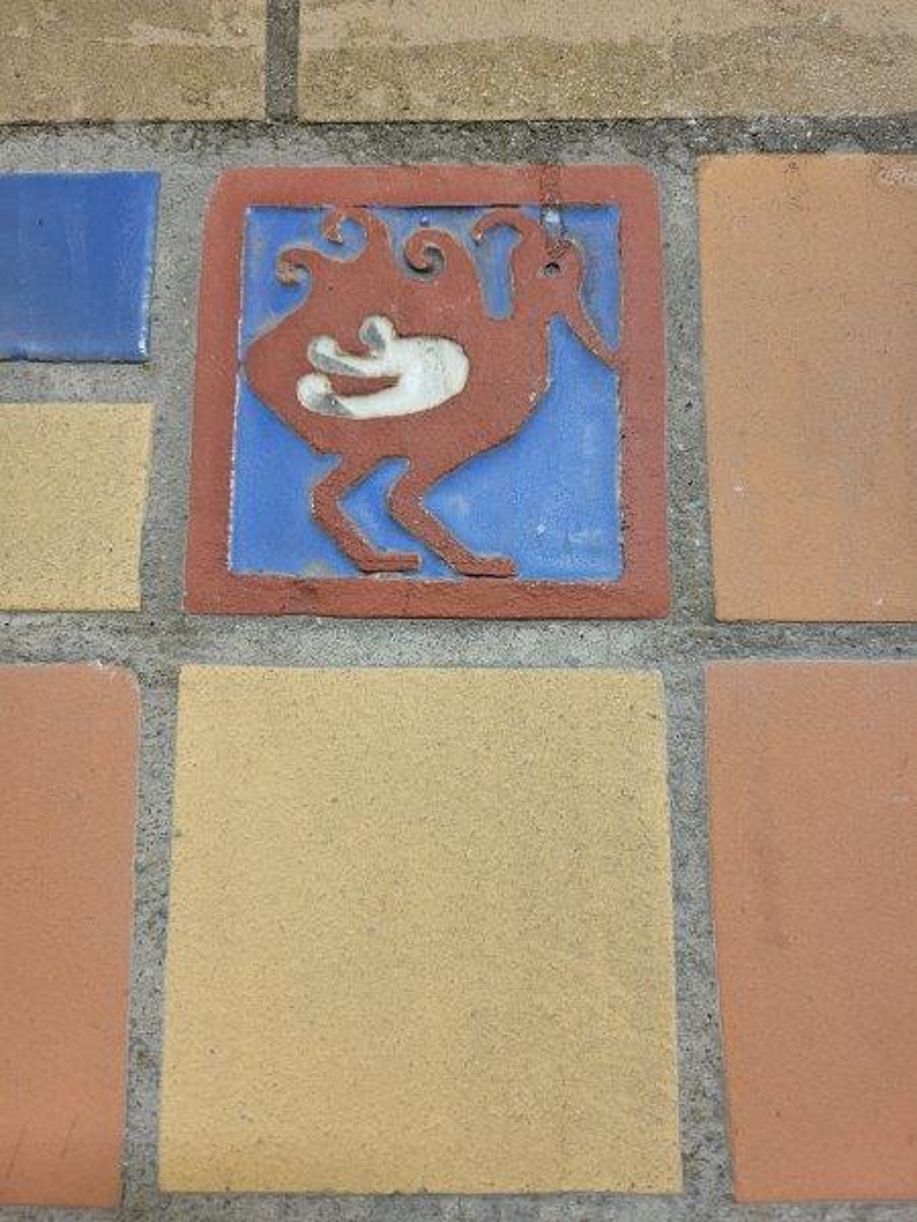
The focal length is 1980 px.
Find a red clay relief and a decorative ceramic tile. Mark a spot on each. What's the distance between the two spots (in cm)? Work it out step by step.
Red clay relief: at (428, 396), depth ~ 41.3 cm
Decorative ceramic tile: at (420, 933), depth ~ 39.3 cm
Offset across the image ~ 10.9 cm
Depth offset = 41.3 - 39.3 = 2.0 cm
Distance = sqrt(offset across the image**2 + depth offset**2) = sqrt(10.9**2 + 2.0**2) = 11.1 cm
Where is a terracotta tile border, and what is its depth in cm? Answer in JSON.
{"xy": [430, 593], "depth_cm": 40.6}
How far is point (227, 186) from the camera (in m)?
0.426
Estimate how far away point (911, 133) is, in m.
0.427
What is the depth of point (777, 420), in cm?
41.3
